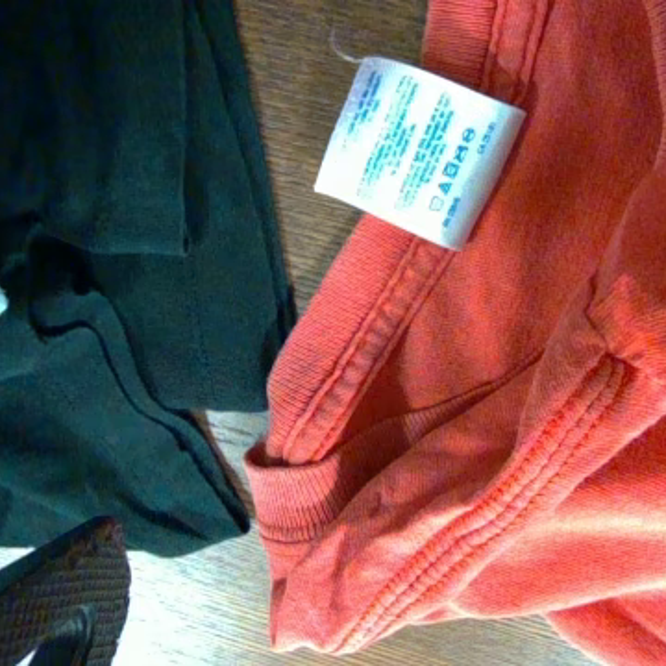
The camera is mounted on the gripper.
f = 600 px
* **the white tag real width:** 3.6 centimetres.
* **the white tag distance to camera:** 13.0 centimetres.
